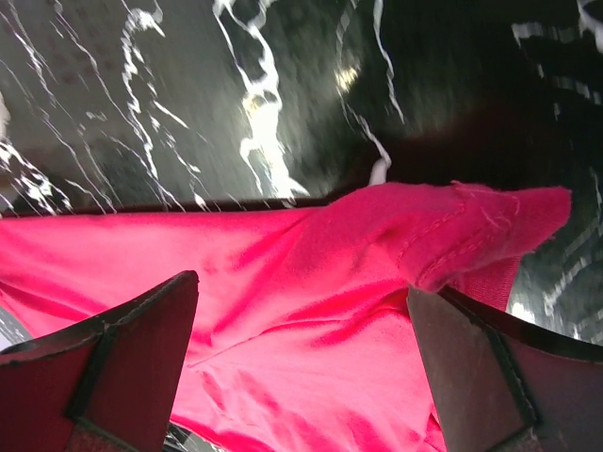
- Camera-to-point at column 344, row 110 range?
- I'd say 123 mm.
- Camera-to-point at column 37, row 289 range?
- I'd say 328 mm.
- Camera-to-point at column 578, row 211 range?
- I'd say 108 mm.
- Camera-to-point at column 476, row 264 range?
- I'd say 116 mm.
- Camera-to-point at column 202, row 27 range?
- I'd say 129 mm.
- Camera-to-point at column 423, row 238 range?
- I'd say 121 mm.
- From the point at column 344, row 110, how far is the point at column 423, row 238?
- Somewhere around 50 mm.
- Find the depth of the point at column 358, row 347.
- 178 mm or so.
